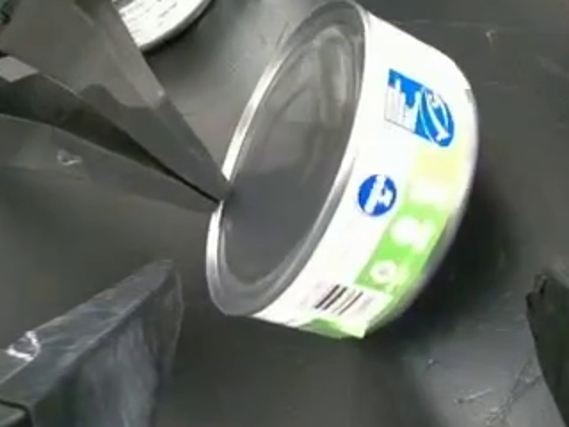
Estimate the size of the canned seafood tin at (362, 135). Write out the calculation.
Real size ≈ 7.5 cm
Opposite edges: (289, 326), (403, 31)
Apparent size = √((403 − 289)² + (326 − 31)²) = 316 px
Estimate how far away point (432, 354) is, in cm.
16.1
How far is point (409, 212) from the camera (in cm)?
12.9
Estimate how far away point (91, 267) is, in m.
0.235
